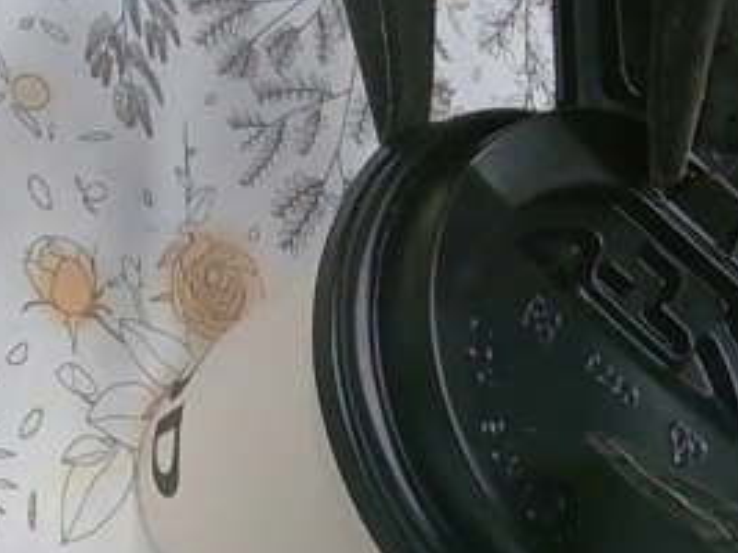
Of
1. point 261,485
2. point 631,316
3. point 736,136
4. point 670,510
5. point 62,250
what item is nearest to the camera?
point 670,510

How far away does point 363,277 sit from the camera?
0.479ft

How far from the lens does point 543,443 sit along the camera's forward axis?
149 millimetres

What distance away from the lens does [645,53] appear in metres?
0.392

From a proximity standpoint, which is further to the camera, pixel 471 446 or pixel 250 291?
pixel 250 291

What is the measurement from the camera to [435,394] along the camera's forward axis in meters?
0.140

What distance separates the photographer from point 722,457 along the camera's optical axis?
0.167m

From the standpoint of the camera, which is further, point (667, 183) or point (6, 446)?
point (6, 446)

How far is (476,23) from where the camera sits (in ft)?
1.164

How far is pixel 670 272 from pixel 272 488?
0.072 meters

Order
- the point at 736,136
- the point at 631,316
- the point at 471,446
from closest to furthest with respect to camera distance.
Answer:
1. the point at 471,446
2. the point at 631,316
3. the point at 736,136

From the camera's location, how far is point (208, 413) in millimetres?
203

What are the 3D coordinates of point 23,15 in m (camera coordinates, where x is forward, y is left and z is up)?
(0.260, 0.084, 0.064)

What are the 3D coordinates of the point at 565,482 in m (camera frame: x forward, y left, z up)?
(0.150, -0.027, -0.028)

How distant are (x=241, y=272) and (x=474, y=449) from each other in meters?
0.142

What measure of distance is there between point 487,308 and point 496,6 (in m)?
0.235

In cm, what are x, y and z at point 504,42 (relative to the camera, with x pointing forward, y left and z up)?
(36.0, -4.3, 7.5)

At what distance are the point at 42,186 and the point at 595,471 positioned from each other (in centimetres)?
15.7

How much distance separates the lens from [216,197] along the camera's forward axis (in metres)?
0.276

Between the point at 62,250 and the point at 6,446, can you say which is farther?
the point at 62,250

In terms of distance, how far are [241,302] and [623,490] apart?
0.506ft

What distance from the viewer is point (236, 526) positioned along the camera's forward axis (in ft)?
0.647

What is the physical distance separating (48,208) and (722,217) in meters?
0.148
